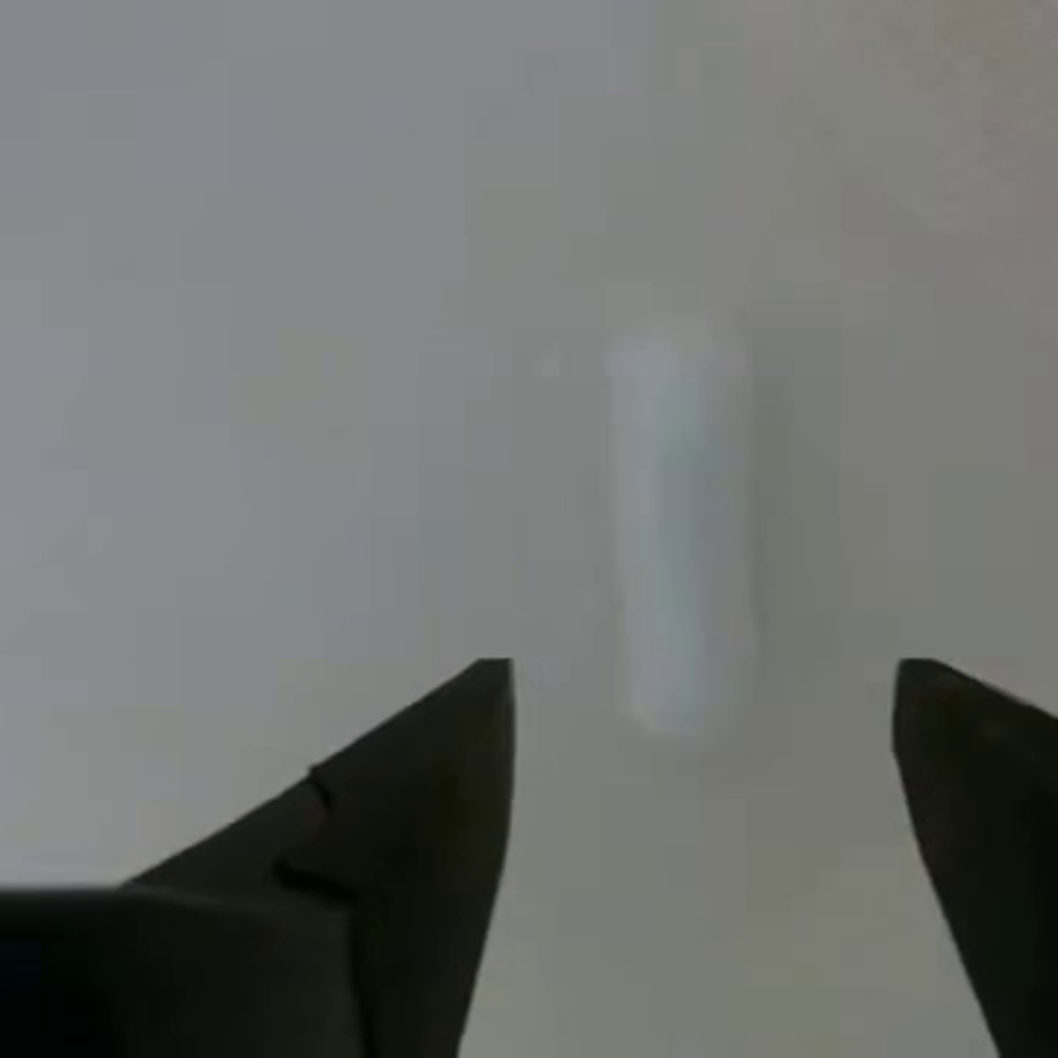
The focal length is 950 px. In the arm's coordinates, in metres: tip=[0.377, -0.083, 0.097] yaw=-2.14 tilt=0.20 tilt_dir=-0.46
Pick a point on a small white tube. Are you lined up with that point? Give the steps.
Small white tube: pixel (689, 530)
Going straight down, the gripper lands at: (670, 546)
Error right in the picture ≈ 0.004 m
Error up in the picture ≈ 0.004 m
Picture right, in the arm's axes = (cos(yaw), sin(yaw)) = (cos(-2.14), sin(-2.14)) = (-0.539, -0.842)
Picture up, in the arm's axes = (-sin(yaw), cos(yaw)) = (0.842, -0.539)
Move = error right × picture right + error up × picture up = 0.004 × (-0.539, -0.842) + 0.004 × (0.842, -0.539) = (0.001, -0.006) m
New position = tip + move = (0.377, -0.083) + (0.001, -0.006) = (0.378, -0.089) m
Distance to move = √(0.001² + (-0.006)²) = 0.006 m
Lined up (within 0.02 m)? 0.006 < 0.02, so yes
